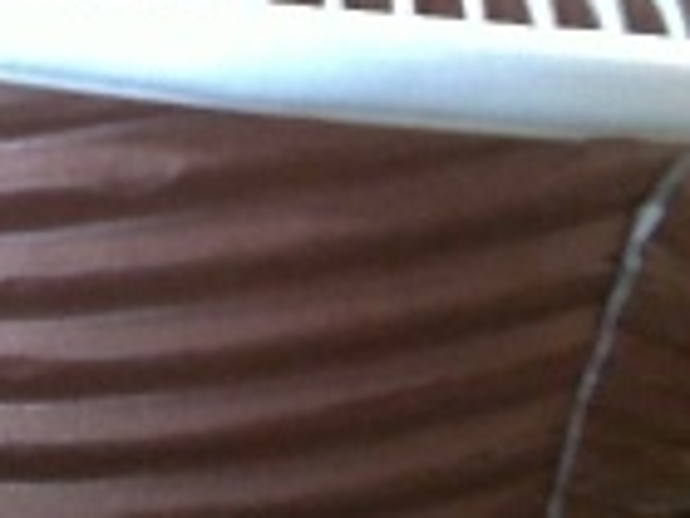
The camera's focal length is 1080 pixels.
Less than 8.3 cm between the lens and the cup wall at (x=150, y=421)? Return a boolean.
true

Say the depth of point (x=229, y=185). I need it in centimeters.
5.5 cm

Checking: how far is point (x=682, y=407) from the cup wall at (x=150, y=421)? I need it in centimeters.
3.5 cm

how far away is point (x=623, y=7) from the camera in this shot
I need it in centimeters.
21.4 cm

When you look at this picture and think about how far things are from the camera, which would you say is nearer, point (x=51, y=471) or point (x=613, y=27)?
point (x=51, y=471)

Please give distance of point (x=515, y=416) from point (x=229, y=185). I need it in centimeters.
2.3 cm

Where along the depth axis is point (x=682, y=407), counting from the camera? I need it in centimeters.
7.4 cm

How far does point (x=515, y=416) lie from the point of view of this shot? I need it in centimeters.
6.7 cm

